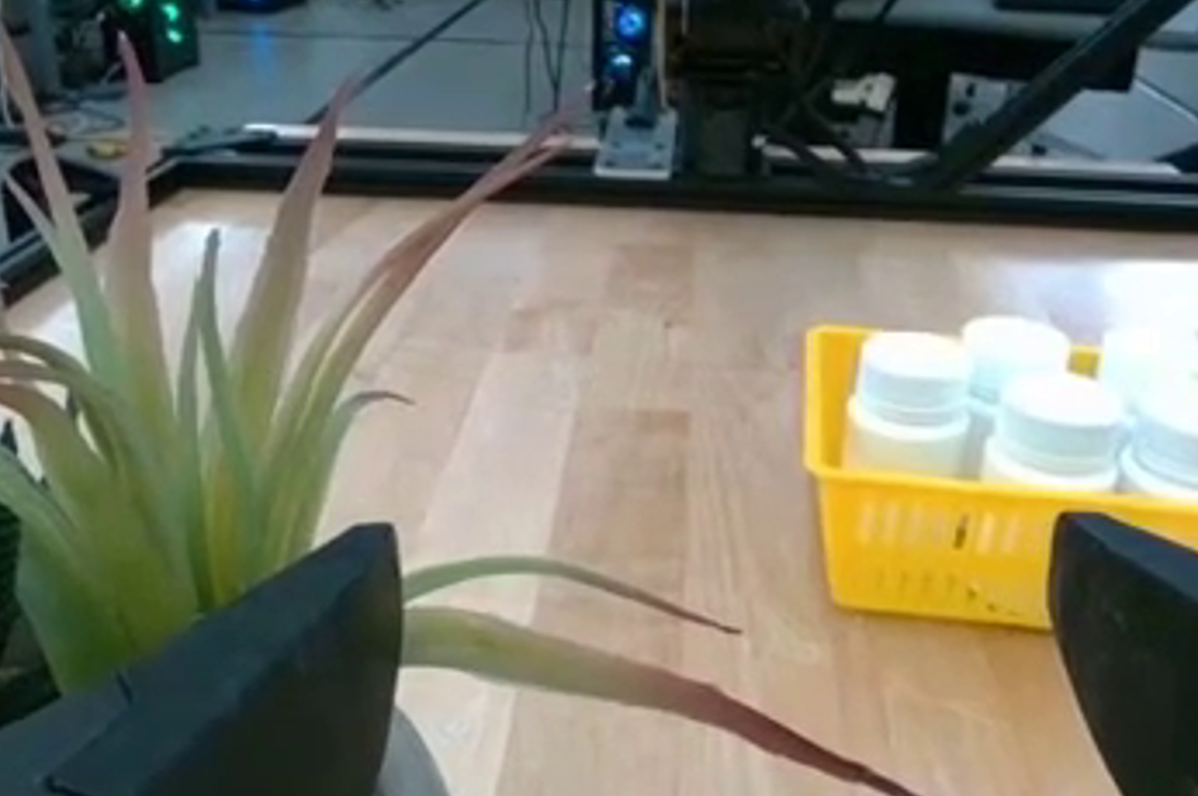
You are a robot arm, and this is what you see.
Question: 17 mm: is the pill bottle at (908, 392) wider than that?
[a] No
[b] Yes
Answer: [b]

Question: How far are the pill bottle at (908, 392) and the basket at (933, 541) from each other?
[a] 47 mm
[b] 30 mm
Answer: [a]

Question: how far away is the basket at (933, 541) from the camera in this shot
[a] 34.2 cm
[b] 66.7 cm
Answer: [a]

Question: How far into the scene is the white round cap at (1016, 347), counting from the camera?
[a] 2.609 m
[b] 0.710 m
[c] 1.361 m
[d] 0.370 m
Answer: [d]

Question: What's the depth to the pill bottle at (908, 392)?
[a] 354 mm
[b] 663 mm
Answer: [a]

